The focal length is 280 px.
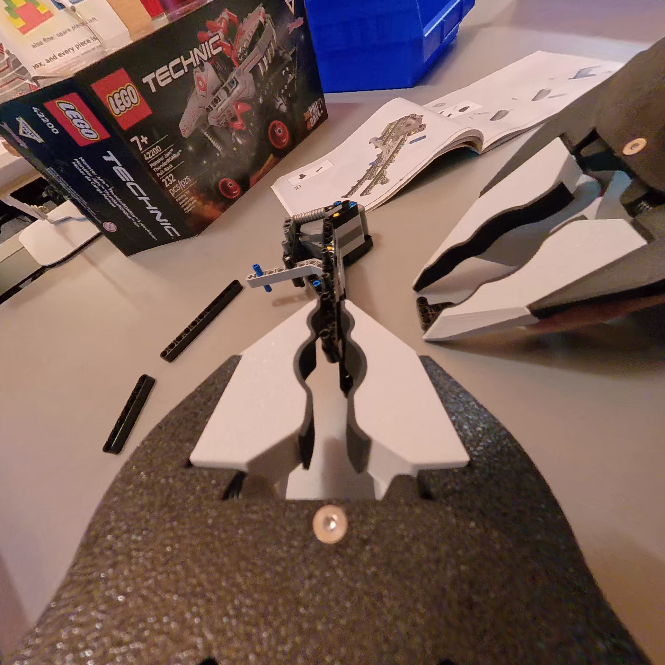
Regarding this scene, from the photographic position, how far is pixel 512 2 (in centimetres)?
48.0

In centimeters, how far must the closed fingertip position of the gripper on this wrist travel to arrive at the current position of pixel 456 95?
36.4

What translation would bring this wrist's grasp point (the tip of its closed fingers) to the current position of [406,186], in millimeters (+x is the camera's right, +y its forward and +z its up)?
(72, 120, 128)

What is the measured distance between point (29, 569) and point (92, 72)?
32.9cm

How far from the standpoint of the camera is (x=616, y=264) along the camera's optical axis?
0.329ft

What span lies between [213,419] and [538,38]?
60.8 centimetres

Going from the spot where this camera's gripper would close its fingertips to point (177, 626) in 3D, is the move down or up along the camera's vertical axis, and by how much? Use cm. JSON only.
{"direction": "down", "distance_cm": 5.6}

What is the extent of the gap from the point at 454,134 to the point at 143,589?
1.077 feet

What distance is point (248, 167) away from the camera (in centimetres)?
32.9

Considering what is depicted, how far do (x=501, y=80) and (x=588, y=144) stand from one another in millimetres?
319

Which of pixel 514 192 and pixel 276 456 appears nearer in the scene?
pixel 276 456

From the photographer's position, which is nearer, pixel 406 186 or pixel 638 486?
pixel 638 486

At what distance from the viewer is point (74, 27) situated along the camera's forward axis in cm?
27.6

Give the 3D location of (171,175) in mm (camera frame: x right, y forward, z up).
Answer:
(-154, 268, 151)

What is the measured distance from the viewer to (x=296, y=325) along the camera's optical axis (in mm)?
112

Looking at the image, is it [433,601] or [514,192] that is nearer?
[433,601]

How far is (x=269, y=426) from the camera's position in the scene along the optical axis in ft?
0.236

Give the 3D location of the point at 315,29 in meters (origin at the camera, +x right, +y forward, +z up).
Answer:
(-0.023, 0.381, 0.414)

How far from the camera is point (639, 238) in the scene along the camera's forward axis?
0.318 ft

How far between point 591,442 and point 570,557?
0.118 m

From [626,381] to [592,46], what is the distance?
0.446 meters

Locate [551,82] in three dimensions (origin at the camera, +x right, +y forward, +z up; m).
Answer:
(0.243, 0.309, 0.276)

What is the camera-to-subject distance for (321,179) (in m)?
0.312

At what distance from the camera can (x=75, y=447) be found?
0.199 m

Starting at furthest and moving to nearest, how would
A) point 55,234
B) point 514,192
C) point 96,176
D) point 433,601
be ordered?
point 55,234, point 96,176, point 514,192, point 433,601

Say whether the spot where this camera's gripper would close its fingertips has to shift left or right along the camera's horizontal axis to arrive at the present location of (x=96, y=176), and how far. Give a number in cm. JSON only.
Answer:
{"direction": "left", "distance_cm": 21.3}

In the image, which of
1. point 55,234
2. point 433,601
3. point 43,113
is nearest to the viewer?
point 433,601
